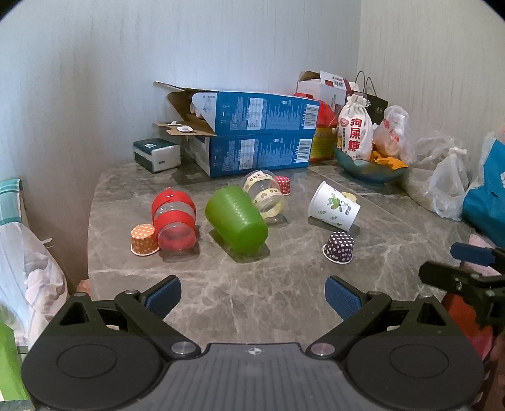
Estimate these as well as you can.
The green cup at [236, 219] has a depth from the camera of 299 millimeters.
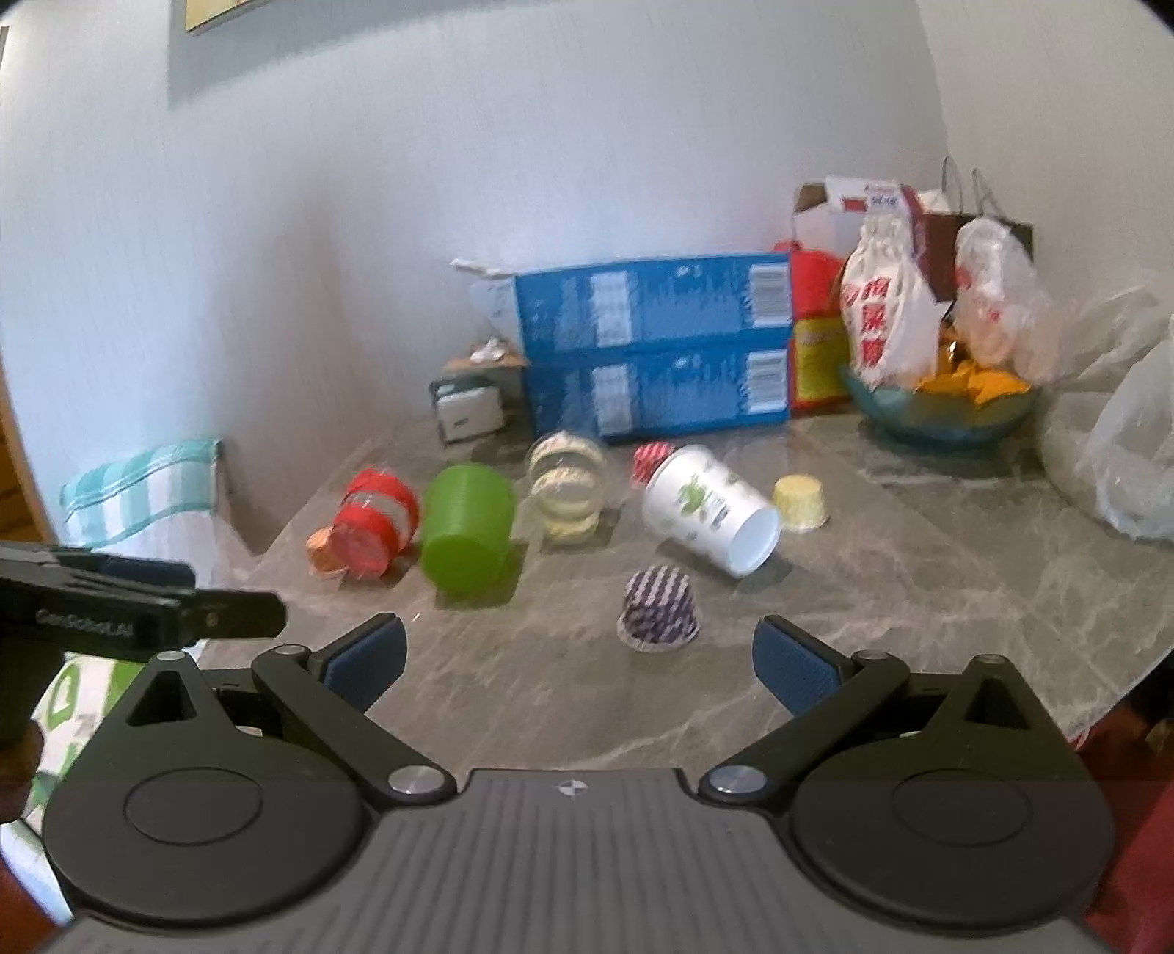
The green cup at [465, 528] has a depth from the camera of 348 millimeters.
